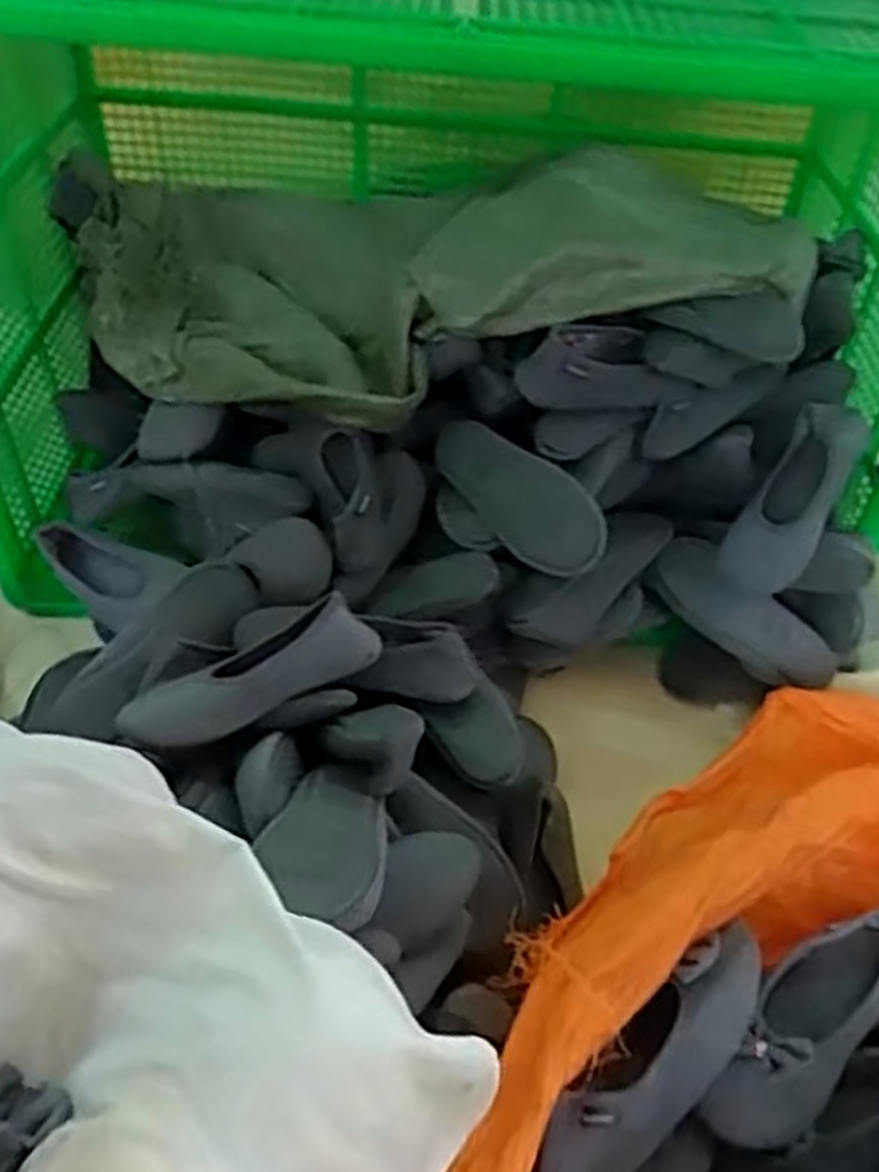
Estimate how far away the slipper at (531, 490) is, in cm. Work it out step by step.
Edge pixels: (448, 423), (593, 566)
Actual span across the line of sight ≈ 22.0 cm
Span in the image = √((593 − 448)² + (566 − 423)²) = 204 px
Focal length ≈ 960 px
Depth = focal length × actual span ÷ span in the image = 960 × 22.0 ÷ 204 = 103.5 cm
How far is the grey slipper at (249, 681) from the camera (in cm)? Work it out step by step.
Edge pixels: (131, 745), (365, 623)
Actual span across the line of sight ≈ 23.4 cm
Span in the image = √((365 − 131)² + (745 − 623)²) = 264 px
Depth = focal length × actual span ÷ span in the image = 960 × 23.4 ÷ 264 = 85.1 cm
